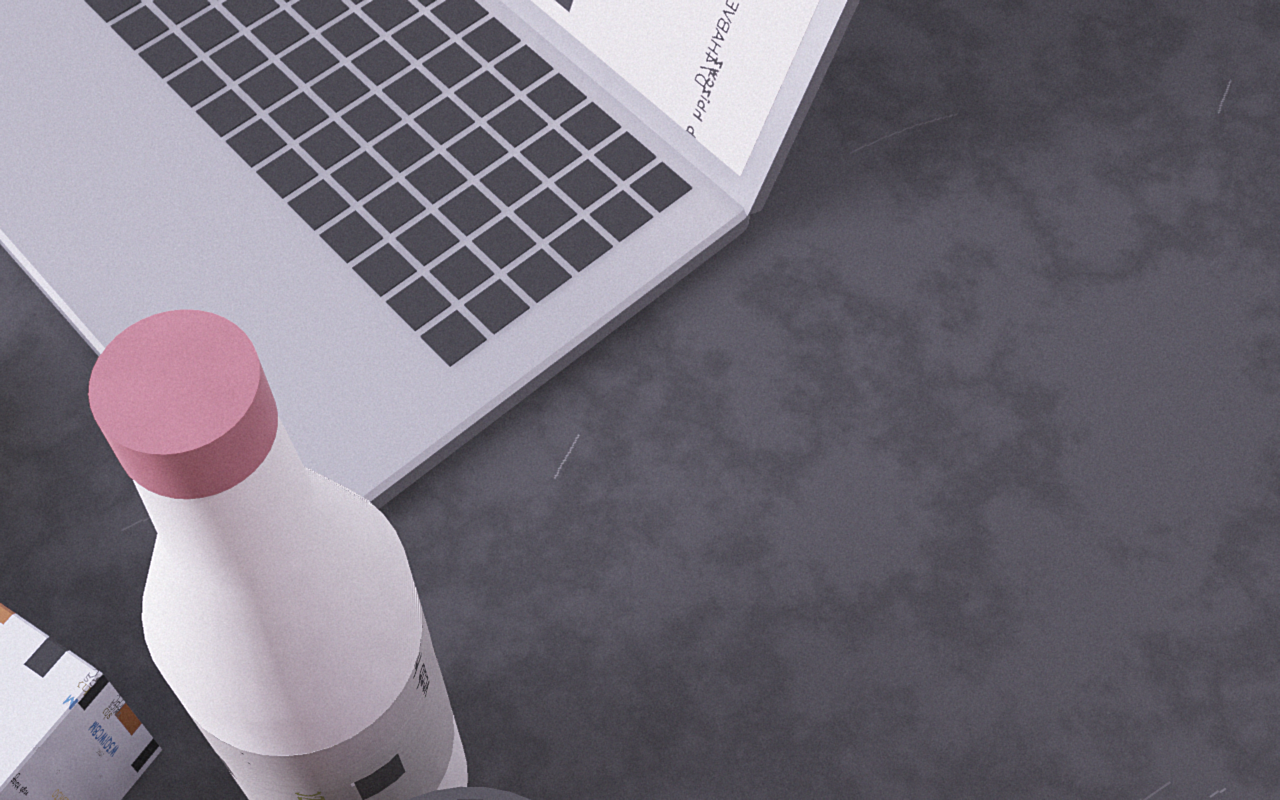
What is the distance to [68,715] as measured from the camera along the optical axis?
1.427 ft

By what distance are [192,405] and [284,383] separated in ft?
0.858

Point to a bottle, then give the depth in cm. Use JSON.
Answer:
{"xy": [270, 579], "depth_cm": 33.0}

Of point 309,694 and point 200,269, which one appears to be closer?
point 309,694

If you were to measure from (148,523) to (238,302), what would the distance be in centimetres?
8.2

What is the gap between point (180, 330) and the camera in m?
0.296

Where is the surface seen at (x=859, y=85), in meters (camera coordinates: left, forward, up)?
(-0.084, 0.627, 0.120)

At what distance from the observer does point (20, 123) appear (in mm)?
603

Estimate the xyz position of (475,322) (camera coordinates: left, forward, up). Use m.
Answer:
(0.056, 0.558, 0.026)

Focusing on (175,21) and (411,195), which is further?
(175,21)

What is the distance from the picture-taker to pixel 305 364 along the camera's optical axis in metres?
0.550

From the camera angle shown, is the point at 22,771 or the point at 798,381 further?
the point at 798,381

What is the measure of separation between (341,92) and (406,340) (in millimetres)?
113

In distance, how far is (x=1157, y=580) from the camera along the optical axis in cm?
52.2

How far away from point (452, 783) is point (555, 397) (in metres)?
0.146

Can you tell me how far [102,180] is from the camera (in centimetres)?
59.0

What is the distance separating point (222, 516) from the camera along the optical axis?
306mm

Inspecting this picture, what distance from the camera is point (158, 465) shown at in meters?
0.287
